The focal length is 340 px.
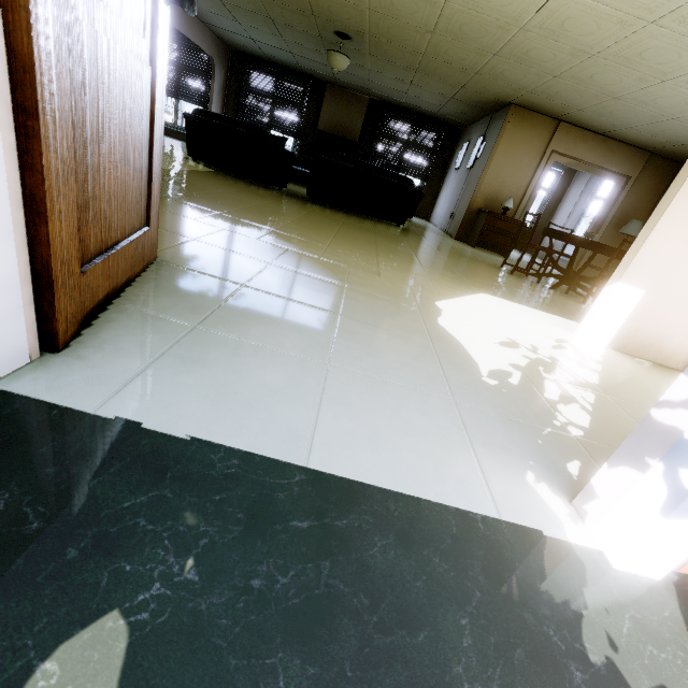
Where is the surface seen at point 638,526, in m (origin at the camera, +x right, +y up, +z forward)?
(0.68, -0.42, 0.80)

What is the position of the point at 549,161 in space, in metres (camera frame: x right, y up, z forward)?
(4.41, 3.90, 7.37)

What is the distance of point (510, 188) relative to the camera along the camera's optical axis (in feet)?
25.1

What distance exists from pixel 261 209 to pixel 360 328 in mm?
2899

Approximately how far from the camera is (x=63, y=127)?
2.52ft

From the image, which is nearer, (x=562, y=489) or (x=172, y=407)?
(x=172, y=407)

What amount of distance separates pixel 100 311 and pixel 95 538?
0.82 metres

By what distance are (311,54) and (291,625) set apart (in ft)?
34.6

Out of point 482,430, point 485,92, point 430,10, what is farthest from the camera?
point 485,92

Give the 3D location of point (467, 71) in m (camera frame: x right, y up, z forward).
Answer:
(2.21, 4.89, 6.17)

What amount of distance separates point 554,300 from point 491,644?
4494 millimetres

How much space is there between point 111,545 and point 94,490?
12 cm

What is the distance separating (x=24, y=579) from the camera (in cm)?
49

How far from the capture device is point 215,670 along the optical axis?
47cm

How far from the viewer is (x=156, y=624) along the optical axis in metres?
0.49

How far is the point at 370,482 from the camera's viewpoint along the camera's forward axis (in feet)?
2.75

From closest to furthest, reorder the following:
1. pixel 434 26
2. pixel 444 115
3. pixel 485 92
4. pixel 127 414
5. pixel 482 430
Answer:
pixel 127 414 < pixel 482 430 < pixel 434 26 < pixel 485 92 < pixel 444 115

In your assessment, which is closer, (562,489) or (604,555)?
(604,555)

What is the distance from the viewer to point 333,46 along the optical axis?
714 cm

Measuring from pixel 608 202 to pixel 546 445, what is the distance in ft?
29.3

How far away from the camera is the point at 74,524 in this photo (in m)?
0.57

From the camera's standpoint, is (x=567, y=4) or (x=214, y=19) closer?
(x=567, y=4)

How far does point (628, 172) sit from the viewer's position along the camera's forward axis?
733 centimetres
